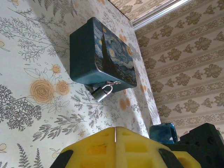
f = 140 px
What depth does the camera see the small dark grey padlock seen at [102, 92] at, in millimetres?
roughly 319 millimetres
How far away does the blue painted tin seen at [102, 52] sit from the point where this was shot, in millimetres?
roughly 275 millimetres
Which is closer to where the photo was taken from, the surface at [74, 148] or the surface at [181, 78]?
the surface at [74, 148]
does the surface at [192, 118] exceed 300 millimetres in distance from the camera
yep
